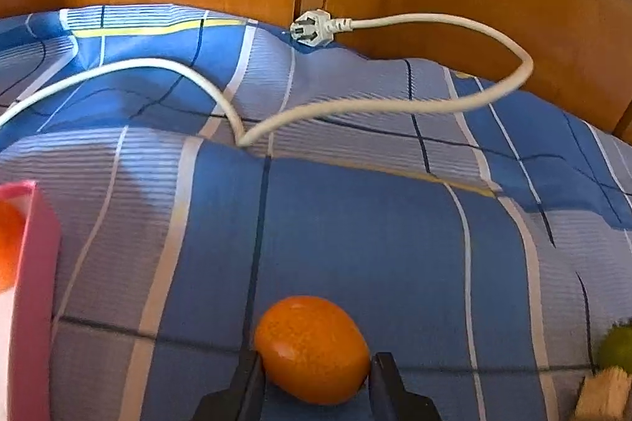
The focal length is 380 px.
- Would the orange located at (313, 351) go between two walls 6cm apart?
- Yep
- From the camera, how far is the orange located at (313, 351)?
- 10.9cm
